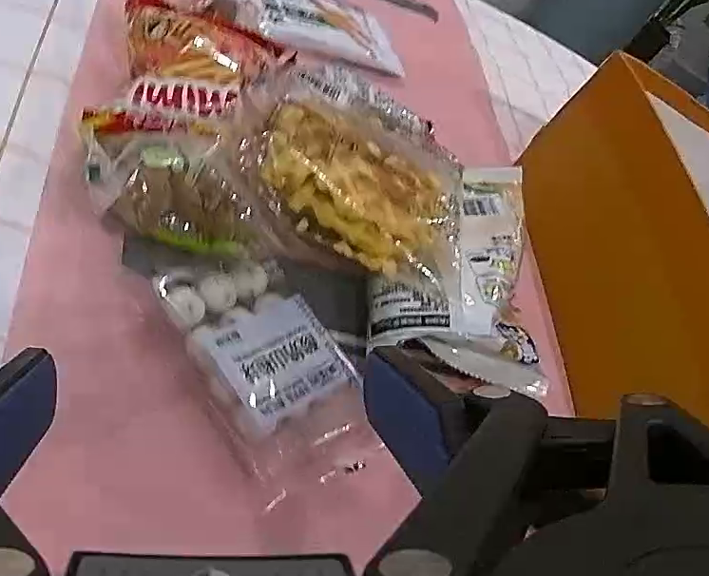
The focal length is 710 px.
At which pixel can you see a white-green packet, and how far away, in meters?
(481, 259), 0.318 meters

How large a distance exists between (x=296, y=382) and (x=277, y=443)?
2.5 centimetres

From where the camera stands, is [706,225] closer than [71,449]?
No

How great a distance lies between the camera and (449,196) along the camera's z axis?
12.63 inches

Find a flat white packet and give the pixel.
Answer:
(319, 13)

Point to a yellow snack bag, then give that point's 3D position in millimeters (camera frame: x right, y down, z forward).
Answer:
(349,174), at (-2, -45, 280)

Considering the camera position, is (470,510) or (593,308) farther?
(593,308)

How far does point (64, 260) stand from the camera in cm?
25.7

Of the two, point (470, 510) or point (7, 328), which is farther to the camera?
point (7, 328)

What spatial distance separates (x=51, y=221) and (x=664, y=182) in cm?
30.3

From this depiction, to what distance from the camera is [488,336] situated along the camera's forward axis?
11.62 inches

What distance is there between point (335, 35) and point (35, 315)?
0.909 feet

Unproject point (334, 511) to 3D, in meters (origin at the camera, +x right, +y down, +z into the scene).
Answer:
(-0.005, 0.085, 0.263)

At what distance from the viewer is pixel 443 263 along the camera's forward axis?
30.4cm

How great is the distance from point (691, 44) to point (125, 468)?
254.5cm

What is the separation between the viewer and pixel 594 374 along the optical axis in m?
0.371

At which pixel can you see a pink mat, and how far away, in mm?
[104, 412], 236 mm

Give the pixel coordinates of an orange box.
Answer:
(689, 259)

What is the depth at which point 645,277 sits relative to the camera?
0.354m

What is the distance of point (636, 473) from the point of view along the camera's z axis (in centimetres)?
7.7

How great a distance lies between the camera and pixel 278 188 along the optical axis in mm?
272

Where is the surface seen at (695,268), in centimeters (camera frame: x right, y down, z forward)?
(17.1, -0.4, 32.7)
